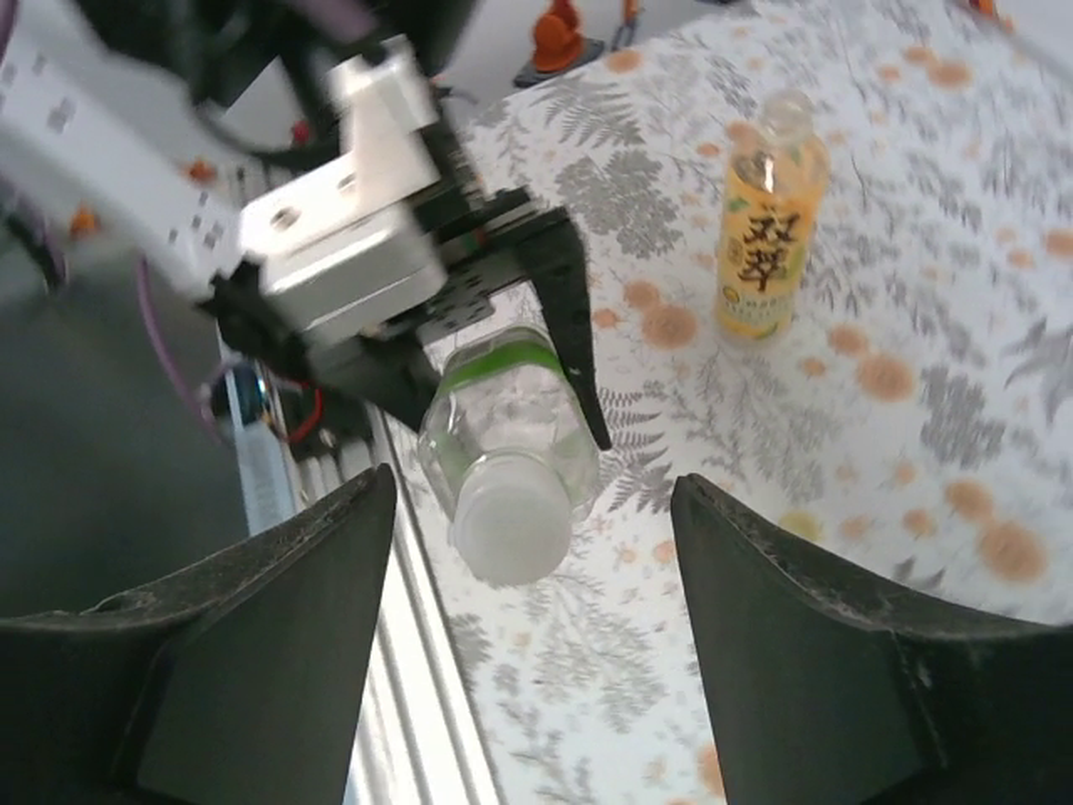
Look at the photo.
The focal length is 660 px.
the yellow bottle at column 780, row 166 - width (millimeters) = 57
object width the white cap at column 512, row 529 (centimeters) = 3.2
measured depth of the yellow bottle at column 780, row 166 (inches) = 15.4
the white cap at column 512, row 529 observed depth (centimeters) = 17.9
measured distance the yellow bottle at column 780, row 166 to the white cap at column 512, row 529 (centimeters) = 31.4
